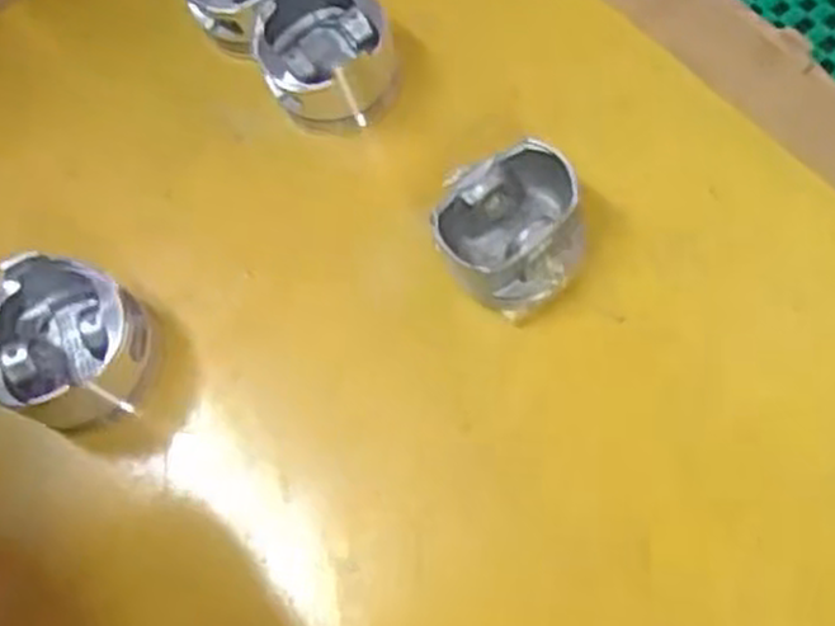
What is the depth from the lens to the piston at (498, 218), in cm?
48.0
